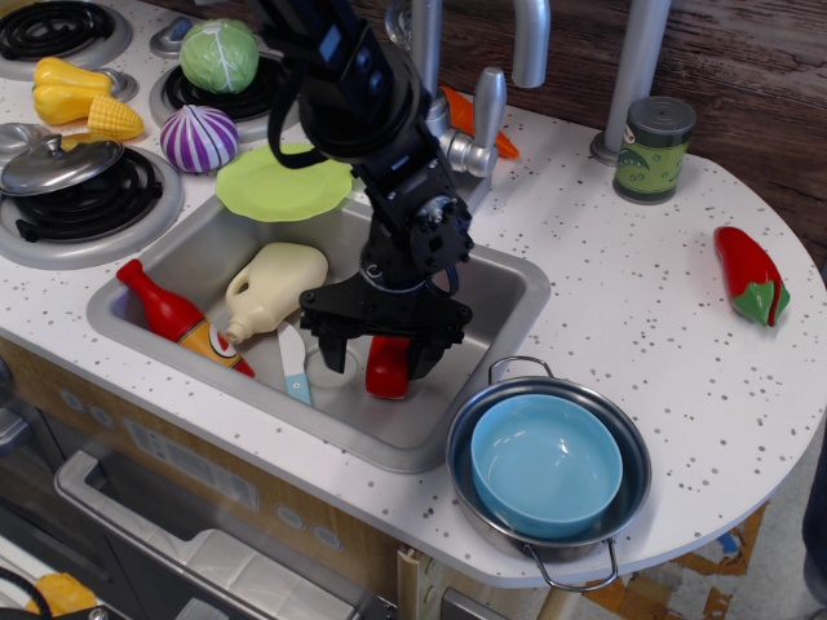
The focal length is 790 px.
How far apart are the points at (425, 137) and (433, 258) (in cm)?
7.7
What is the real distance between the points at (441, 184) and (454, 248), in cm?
5.4
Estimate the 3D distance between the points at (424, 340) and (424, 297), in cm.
2.7
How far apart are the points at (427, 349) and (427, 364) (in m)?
0.021
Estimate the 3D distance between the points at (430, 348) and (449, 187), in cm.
13.9
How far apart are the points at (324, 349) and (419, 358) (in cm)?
6.5
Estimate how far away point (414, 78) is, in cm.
29.3
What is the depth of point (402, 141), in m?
0.322
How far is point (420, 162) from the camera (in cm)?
33.3
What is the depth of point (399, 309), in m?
0.445
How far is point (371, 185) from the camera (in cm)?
32.8
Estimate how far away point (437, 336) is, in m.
0.473
